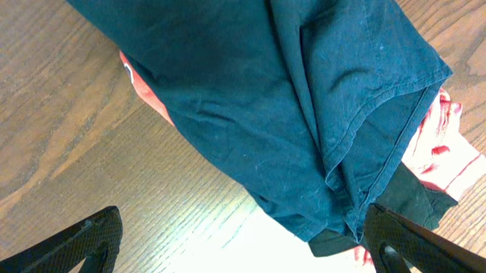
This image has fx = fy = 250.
The end effector reaches the navy cloth garment at [296, 83] with its fingertips after moving 0.05 m to the right, 0.02 m up and 0.14 m forward.
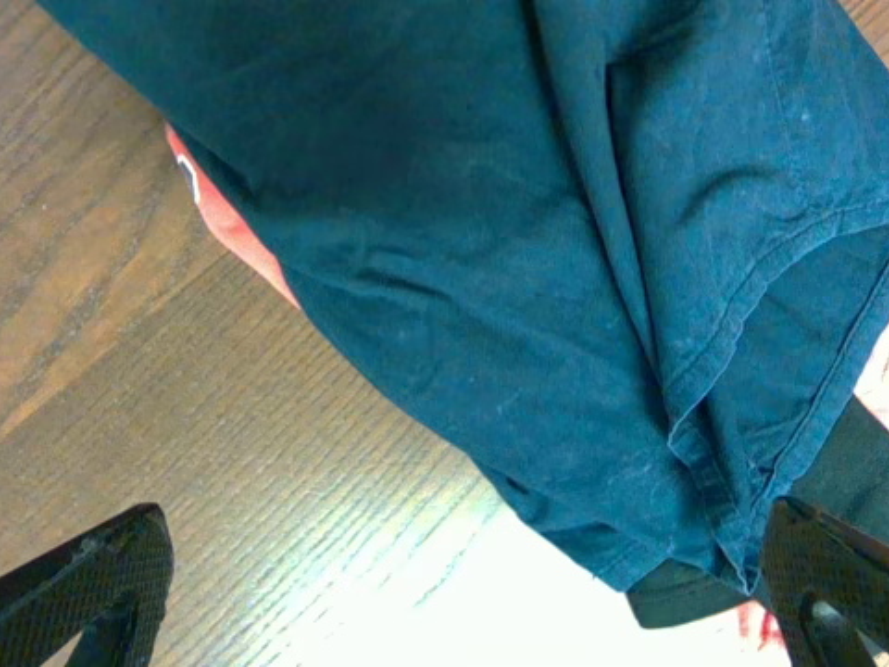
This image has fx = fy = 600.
The end effector reaches the navy cloth garment at [597, 202] with its fingertips after moving 0.05 m to the right, 0.02 m up and 0.14 m forward.
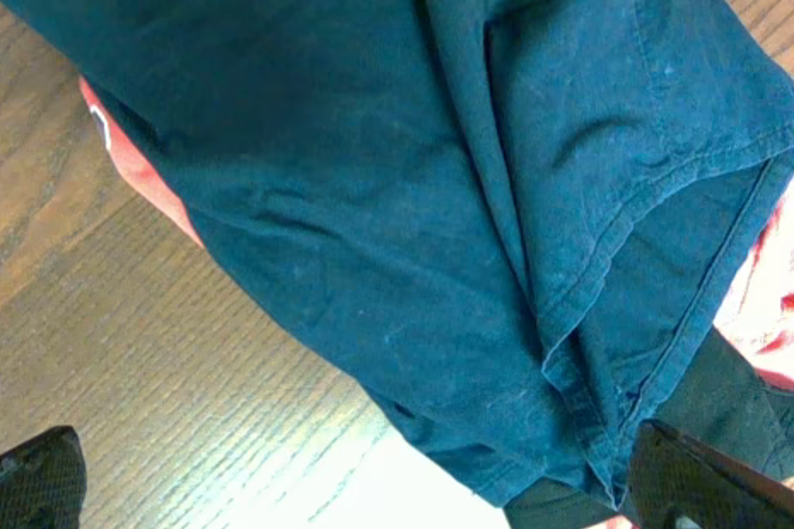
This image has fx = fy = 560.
The end effector reaches the navy cloth garment at [477, 149] with its fingertips after moving 0.05 m to the right, 0.02 m up and 0.14 m forward.
